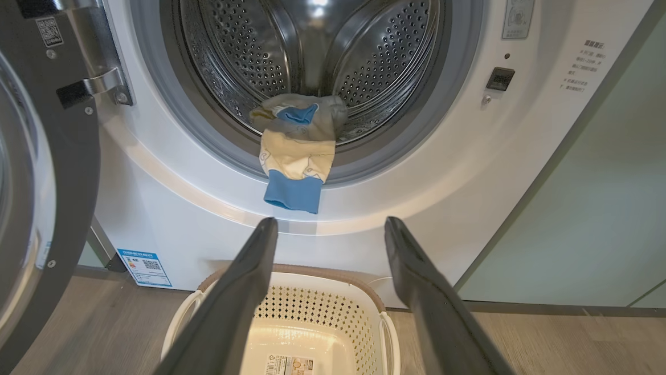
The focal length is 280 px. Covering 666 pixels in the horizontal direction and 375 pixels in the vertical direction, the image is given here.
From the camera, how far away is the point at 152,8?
24.6 cm

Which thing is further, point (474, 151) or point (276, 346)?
point (276, 346)

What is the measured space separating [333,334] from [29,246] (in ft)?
1.50

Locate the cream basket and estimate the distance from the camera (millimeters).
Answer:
(333, 309), 508 millimeters

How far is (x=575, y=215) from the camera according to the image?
0.38 m

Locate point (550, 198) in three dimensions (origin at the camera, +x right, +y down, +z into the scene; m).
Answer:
(0.291, 0.015, 0.363)

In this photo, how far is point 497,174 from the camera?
1.111 ft

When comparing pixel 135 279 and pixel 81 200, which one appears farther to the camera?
pixel 135 279

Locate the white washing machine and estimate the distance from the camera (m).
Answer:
[185, 224], 0.413 m

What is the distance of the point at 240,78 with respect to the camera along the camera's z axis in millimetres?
361

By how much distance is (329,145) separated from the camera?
15.02 inches

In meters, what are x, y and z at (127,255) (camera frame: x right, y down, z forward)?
(-0.363, 0.122, 0.479)

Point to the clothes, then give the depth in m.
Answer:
(297, 153), 0.374 m

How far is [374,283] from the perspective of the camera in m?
0.51

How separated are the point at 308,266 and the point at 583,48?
44.6 centimetres

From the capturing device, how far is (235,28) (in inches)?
12.60

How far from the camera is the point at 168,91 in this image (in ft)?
0.98

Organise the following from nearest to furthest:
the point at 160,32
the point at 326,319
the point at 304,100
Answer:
1. the point at 160,32
2. the point at 304,100
3. the point at 326,319

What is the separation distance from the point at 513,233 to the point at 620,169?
0.499 ft

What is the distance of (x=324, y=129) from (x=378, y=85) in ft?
0.31
